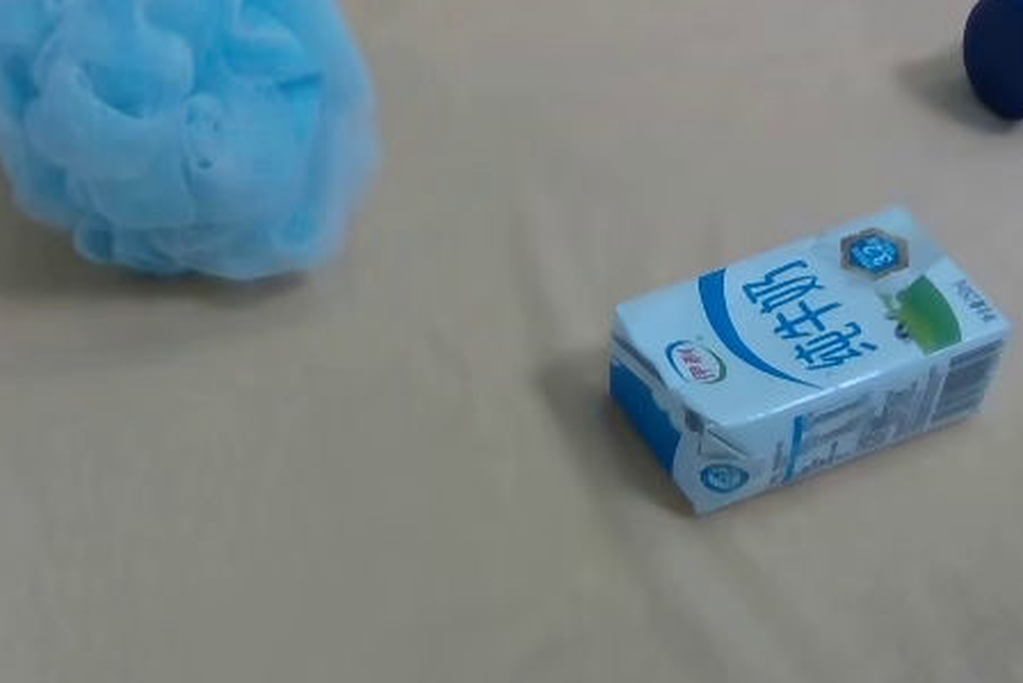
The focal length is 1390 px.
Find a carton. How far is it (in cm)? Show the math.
Location: (804, 359)
Edges: (632, 420), (979, 293)
Size in pixels = √((979 - 632)² + (420 - 293)²) = 370 px
Real size ≈ 11.4 cm
Distance from the camera = focal length · real size / size in pixels = 1390 · 11.4 / 370 = 42.8 cm
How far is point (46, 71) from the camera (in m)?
0.440
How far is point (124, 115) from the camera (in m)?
0.435
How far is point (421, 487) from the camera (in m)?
0.459
